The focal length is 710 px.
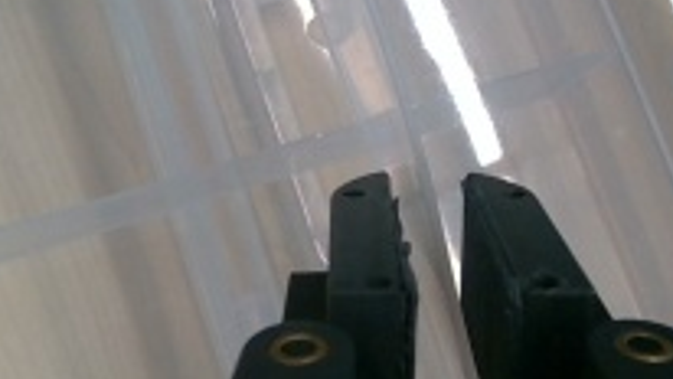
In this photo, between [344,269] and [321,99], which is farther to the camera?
[321,99]

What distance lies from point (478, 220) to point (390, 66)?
0.614 ft

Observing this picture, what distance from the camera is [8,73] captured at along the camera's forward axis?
0.813 feet

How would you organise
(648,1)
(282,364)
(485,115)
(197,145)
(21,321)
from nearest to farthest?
(282,364)
(21,321)
(197,145)
(485,115)
(648,1)

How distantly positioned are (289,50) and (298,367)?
0.213m

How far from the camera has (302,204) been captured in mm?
260

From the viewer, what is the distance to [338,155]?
267 mm

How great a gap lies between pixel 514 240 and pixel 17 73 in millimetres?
212

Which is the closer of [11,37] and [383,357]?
[383,357]

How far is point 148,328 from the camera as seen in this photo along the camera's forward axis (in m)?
0.241

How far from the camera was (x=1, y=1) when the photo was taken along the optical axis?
253 millimetres

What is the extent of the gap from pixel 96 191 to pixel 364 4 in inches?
4.90

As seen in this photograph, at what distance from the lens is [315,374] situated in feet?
0.229

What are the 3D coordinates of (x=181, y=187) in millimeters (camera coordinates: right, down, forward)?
(-54, -1, 253)

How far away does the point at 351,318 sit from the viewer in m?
0.082

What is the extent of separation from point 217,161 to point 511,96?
122 millimetres

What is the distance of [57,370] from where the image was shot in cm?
23.3

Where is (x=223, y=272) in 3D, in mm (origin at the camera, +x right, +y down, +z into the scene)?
(-39, 29, 250)

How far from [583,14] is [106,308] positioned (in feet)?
0.748

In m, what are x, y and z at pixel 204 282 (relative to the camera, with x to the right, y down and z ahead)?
(-0.045, 0.032, 0.248)

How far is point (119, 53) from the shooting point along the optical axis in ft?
0.845

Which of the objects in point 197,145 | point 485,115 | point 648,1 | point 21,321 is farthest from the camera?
point 648,1

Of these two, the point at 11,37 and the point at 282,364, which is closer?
the point at 282,364
